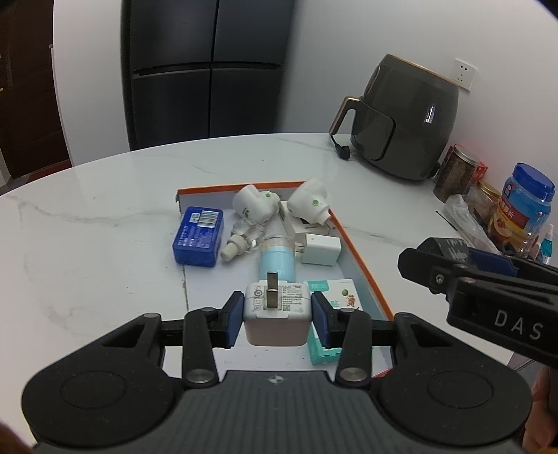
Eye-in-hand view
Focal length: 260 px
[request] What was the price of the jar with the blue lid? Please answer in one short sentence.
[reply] The photo does not show the price of the jar.
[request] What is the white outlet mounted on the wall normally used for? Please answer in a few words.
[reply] Supplying electrical power
[request] Need depth of the blue box at (197, 235) from the camera. Answer in mm.
[reply] Maybe 337 millimeters.
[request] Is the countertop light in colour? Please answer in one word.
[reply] Yes
